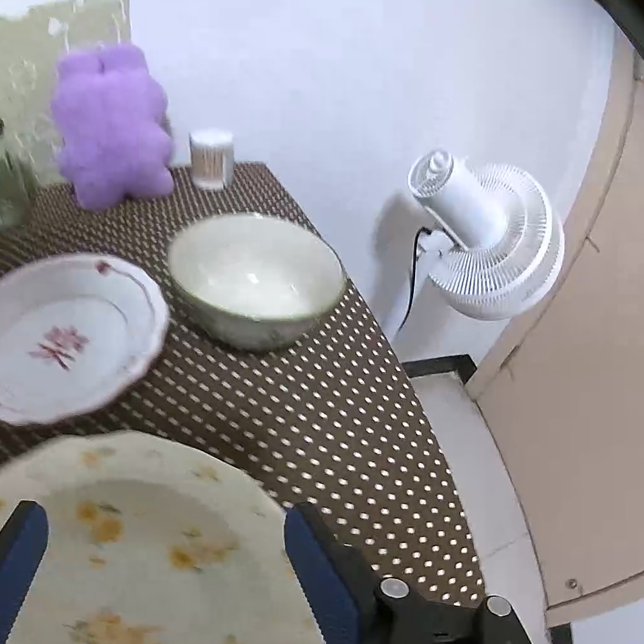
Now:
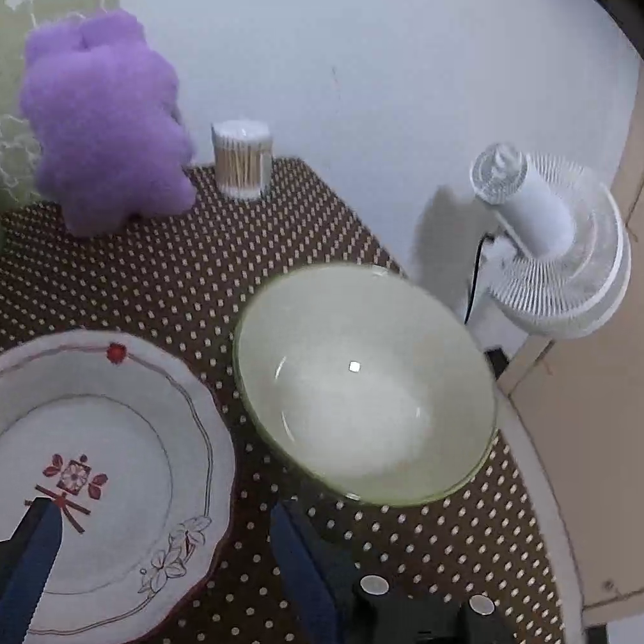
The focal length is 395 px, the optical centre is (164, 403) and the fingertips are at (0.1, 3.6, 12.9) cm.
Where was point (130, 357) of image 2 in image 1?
[111, 269]
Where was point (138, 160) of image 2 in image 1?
[133, 155]
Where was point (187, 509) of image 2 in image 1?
[135, 346]
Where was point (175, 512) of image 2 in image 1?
[128, 351]
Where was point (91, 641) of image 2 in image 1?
[60, 417]
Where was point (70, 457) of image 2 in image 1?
[64, 328]
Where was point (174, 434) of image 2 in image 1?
[133, 311]
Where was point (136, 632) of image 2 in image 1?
[91, 407]
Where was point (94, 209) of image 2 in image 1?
[98, 188]
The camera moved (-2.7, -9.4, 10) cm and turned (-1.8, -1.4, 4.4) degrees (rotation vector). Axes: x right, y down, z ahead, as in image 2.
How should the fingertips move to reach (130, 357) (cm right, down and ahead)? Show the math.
In image 1: (111, 269)
Lens distortion: too large to triangulate
Estimated depth ≈ 21.2 cm
Right of the camera = (x - centre x) · depth / focal length = (130 - 164) · 21.2 / 395 = -1.8 cm
Down from the camera = (y - centre y) · depth / focal length = (357 - 403) · 21.2 / 395 = -2.5 cm
Offset = (right, down, depth) - fingertips = (-1.8, -2.5, 21.2) - (0.1, 3.6, 12.9) = (-1.9, -6.1, 8.3) cm
Between the fingers? no
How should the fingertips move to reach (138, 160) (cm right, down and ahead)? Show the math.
In image 1: (133, 155)
Lens distortion: too large to triangulate
Estimated depth ≈ 26.9 cm
Right of the camera ≈ -2.0 cm
Down from the camera ≈ -19.2 cm
Offset = (right, down, depth) - fingertips = (-2.0, -19.2, 26.9) - (0.1, 3.6, 12.9) = (-2.1, -22.8, 14.0) cm
Between the fingers? no
